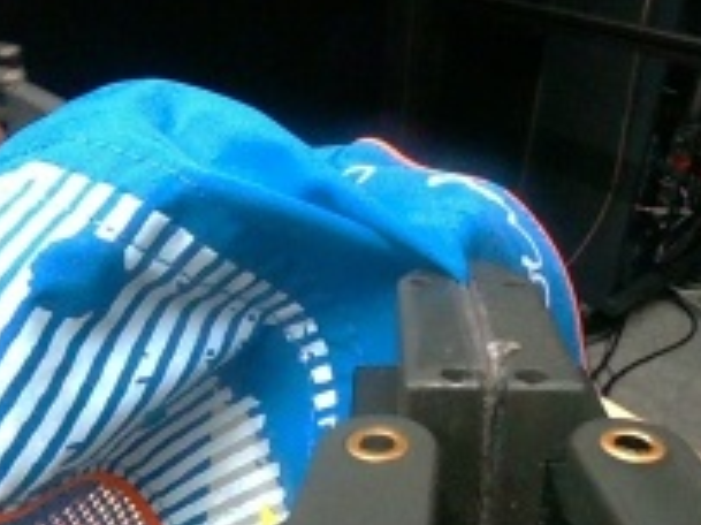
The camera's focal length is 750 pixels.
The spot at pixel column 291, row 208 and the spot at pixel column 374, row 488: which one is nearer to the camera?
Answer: Closer: the spot at pixel column 374, row 488
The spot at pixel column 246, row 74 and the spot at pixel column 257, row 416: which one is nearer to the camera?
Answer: Closer: the spot at pixel column 257, row 416
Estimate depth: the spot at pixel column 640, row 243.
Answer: 1.84 m from the camera.
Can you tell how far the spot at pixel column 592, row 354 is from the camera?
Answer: The spot at pixel column 592, row 354 sits about 1.77 m away.
